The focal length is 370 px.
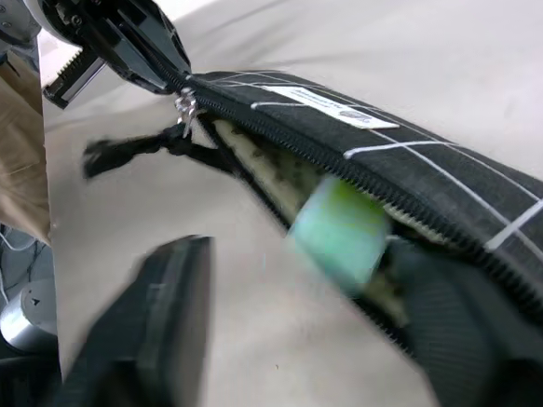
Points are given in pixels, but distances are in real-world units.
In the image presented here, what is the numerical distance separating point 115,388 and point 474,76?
24.1 centimetres

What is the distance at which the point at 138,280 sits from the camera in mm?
69

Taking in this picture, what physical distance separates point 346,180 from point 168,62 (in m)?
0.112

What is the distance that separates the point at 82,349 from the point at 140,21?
0.163 meters

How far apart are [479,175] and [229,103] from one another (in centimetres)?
8.4

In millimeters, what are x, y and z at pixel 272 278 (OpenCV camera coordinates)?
(1, 38, 187)

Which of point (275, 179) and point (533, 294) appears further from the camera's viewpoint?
point (275, 179)

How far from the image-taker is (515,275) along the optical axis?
0.075 metres

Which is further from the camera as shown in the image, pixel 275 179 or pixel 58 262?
pixel 58 262

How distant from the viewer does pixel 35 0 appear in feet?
0.570

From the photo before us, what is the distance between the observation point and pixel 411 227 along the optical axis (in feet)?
0.303

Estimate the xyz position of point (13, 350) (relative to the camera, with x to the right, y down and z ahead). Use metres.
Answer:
(-0.260, 0.148, 0.353)

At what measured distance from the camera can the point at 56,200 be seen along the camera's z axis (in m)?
0.279

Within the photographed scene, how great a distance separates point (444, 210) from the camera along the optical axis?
86 mm

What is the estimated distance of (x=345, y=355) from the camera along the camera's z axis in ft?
0.518

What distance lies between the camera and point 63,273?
23.8cm

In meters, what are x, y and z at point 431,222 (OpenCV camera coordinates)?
(0.037, 0.004, 0.086)

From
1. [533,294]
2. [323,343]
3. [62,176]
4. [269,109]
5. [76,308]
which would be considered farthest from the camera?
[62,176]

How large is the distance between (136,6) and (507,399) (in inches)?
8.00

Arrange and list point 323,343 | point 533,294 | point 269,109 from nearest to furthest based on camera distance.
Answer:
1. point 533,294
2. point 269,109
3. point 323,343

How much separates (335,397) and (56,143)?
0.309 metres

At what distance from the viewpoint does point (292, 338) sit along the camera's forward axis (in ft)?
0.552

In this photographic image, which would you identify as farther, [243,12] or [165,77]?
[243,12]
